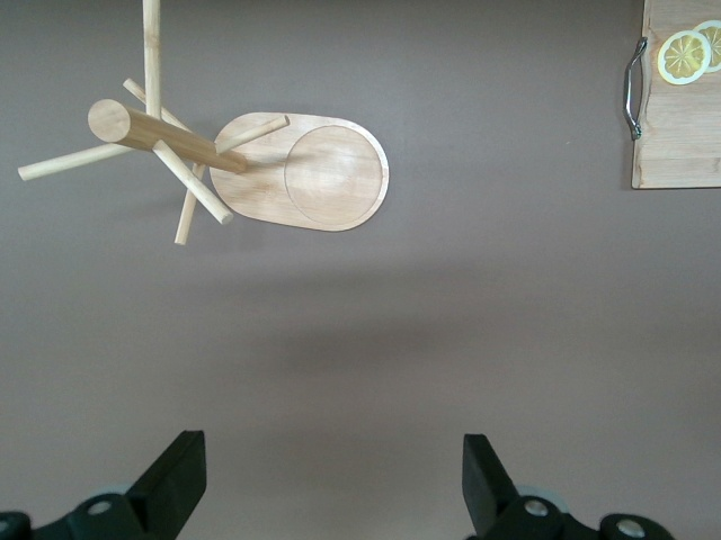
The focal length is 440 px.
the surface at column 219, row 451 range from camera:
60.1cm
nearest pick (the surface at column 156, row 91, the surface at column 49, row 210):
The surface at column 156, row 91
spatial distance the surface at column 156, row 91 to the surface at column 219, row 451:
48.4cm
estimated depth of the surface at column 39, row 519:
61.0cm
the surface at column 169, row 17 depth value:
50.8cm
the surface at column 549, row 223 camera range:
55.8cm
